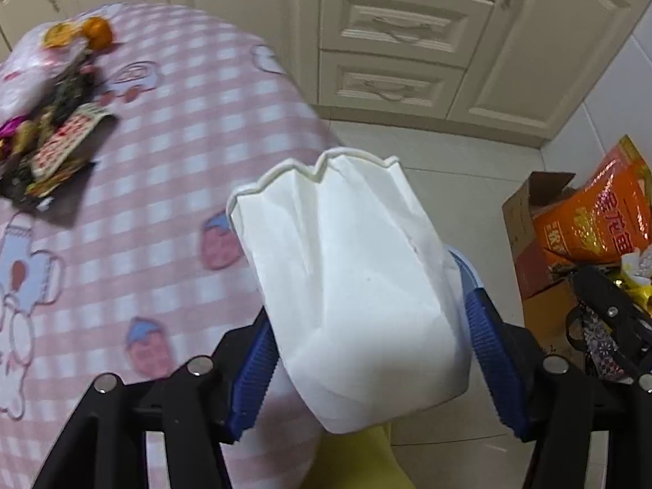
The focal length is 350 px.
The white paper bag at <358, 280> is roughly 0.06 m across.
